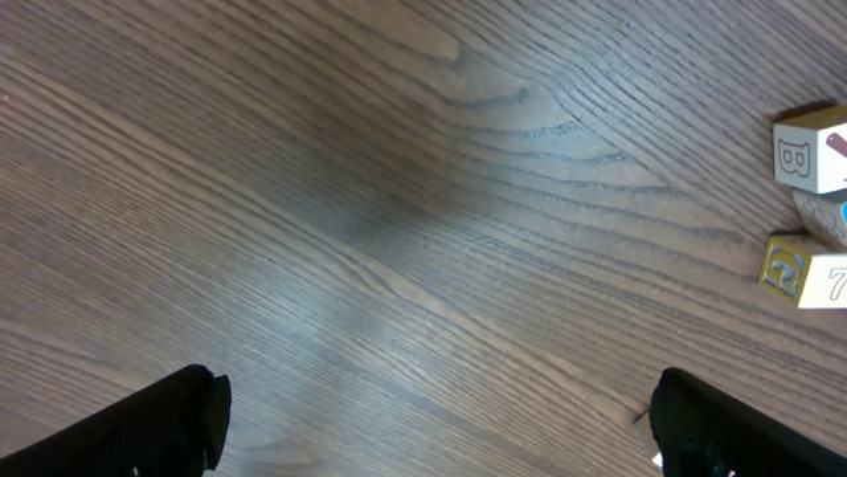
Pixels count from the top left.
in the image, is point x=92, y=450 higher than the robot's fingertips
no
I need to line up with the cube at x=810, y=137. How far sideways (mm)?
175 mm to the right
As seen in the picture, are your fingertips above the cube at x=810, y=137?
no
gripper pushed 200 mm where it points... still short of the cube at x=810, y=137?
no
